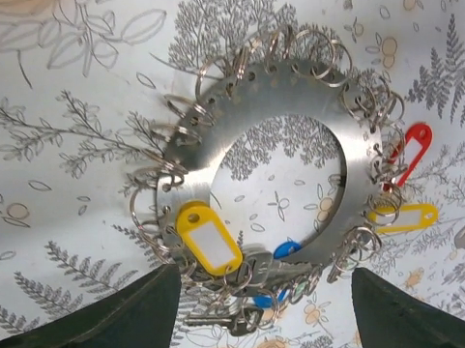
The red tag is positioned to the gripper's right.
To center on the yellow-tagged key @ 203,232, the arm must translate left.
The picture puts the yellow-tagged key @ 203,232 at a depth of 7.8 inches.
